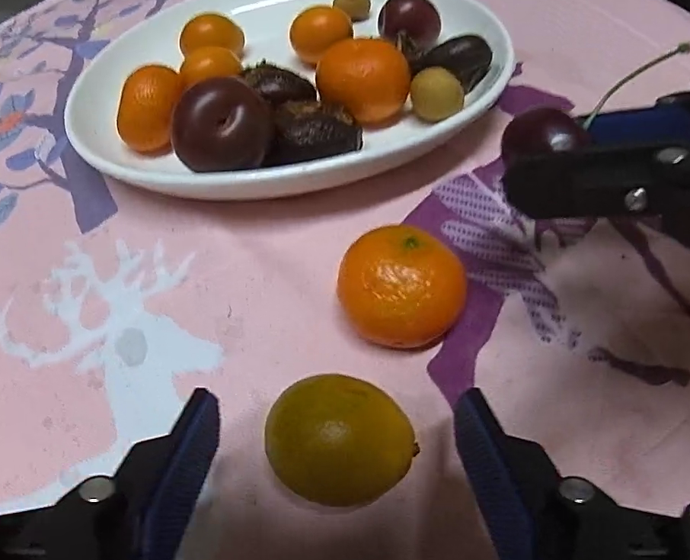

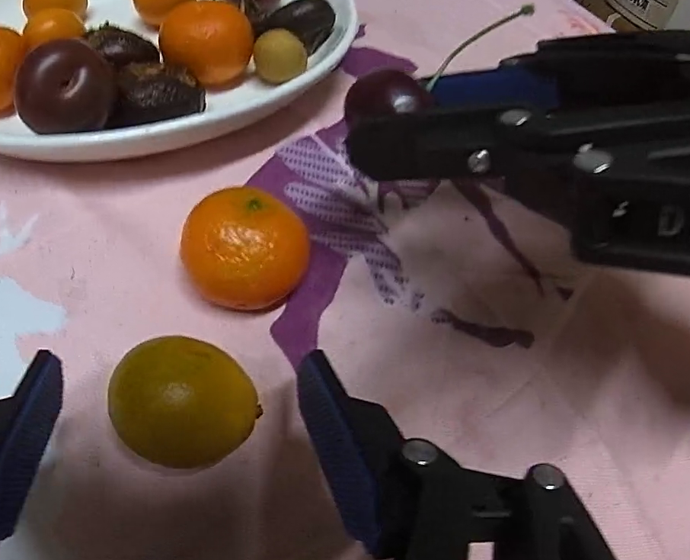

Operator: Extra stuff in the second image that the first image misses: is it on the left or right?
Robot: Right.
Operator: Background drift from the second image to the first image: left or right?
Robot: Right.
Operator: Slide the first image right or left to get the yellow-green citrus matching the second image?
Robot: Left.
